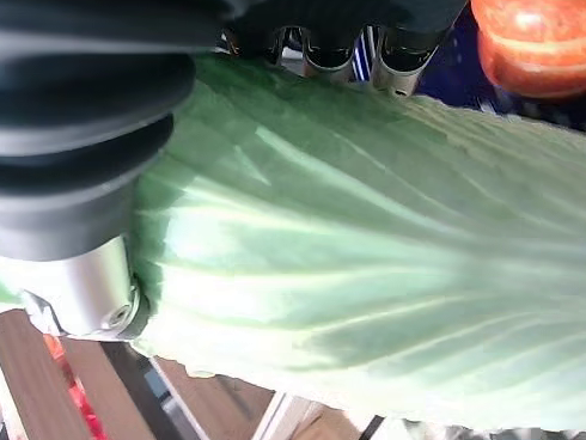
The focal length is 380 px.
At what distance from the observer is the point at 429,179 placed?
91mm

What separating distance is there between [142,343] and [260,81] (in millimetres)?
79

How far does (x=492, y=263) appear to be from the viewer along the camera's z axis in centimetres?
8.6

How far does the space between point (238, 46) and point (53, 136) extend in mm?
68

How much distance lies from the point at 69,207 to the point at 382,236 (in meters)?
0.059

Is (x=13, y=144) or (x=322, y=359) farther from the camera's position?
(x=322, y=359)

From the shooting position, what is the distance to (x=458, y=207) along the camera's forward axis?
0.289ft

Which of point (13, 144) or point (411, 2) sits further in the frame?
point (411, 2)

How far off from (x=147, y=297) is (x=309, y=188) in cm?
5.0

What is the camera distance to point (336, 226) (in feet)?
0.271

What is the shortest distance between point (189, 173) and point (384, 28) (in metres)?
0.062

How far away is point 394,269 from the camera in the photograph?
85 millimetres

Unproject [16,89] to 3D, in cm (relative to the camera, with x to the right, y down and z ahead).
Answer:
(-3.2, -1.5, 4.4)

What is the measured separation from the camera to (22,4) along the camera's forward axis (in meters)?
0.038

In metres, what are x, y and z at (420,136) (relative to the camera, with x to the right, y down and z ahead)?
(0.033, -0.022, 0.100)

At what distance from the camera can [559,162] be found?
0.104 meters

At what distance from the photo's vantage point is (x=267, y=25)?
0.299 ft

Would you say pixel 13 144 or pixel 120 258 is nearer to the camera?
pixel 13 144

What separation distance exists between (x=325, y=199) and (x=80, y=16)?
0.180ft

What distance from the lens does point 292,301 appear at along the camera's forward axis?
88 mm

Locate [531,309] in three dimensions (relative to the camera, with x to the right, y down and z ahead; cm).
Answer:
(5.5, 2.1, 8.7)
